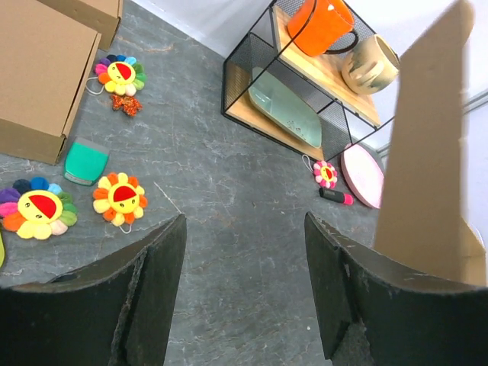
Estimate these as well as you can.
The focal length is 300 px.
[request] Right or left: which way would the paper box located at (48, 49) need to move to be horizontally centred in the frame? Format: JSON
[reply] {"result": "right"}
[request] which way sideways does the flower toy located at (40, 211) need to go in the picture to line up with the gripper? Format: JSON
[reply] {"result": "right"}
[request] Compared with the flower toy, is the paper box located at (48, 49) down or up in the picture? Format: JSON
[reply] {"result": "up"}
